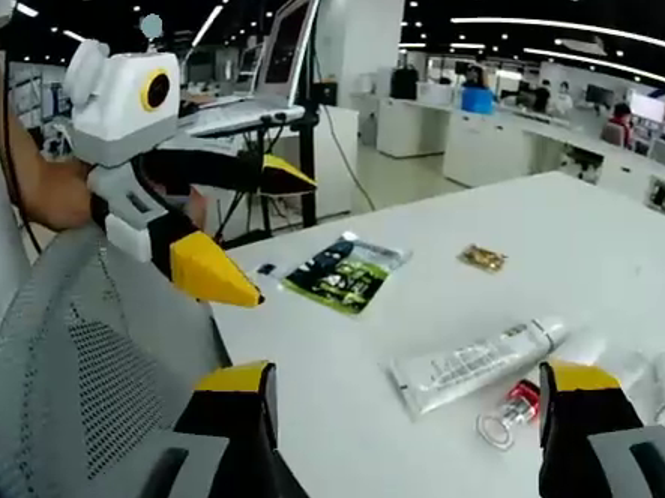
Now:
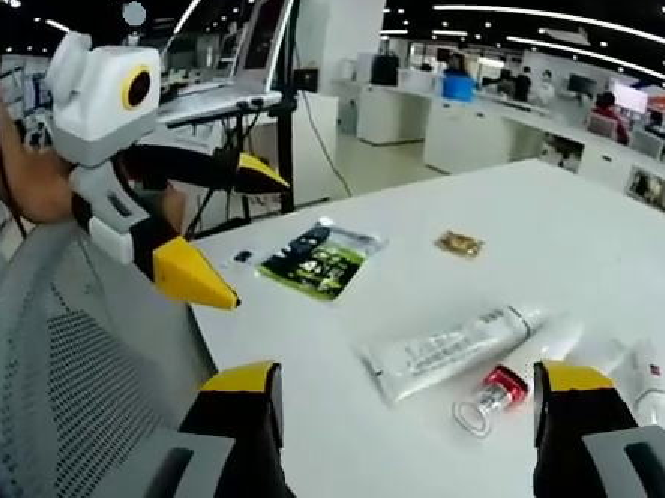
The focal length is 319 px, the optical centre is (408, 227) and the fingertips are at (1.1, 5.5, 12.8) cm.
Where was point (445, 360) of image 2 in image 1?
[469, 374]
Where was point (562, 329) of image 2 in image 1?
[584, 342]
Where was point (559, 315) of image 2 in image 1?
[581, 329]
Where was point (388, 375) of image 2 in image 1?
[412, 389]
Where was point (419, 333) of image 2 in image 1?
[444, 347]
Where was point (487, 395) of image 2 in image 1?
[510, 408]
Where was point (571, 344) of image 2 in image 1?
[593, 357]
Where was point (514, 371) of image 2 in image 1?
[535, 384]
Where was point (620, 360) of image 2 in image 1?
[641, 373]
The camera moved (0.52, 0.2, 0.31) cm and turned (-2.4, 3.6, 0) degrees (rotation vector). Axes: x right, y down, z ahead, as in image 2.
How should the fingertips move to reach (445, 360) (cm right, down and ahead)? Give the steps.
Same point in image 1: (469, 374)
Lens distortion: too large to triangulate
Depth by eye ≈ 25.9 cm
Right of the camera ≈ 3.2 cm
Down from the camera ≈ 11.6 cm
From the fingertips = (right, down, depth) - fingertips = (3.2, 11.6, 25.9) - (1.1, 5.5, 12.8) = (2.1, 6.1, 13.1) cm
Is that point where the fingertips would close? no
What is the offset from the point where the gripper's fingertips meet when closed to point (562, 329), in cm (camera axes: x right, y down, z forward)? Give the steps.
Same point in image 1: (584, 342)
Lens distortion: too large to triangulate
Depth by eye ≈ 28.2 cm
Right of the camera ≈ 15.5 cm
Down from the camera ≈ 10.2 cm
From the fingertips = (right, down, depth) - fingertips = (15.5, 10.2, 28.2) - (1.1, 5.5, 12.8) = (14.4, 4.7, 15.4) cm
Is that point where the fingertips would close? no
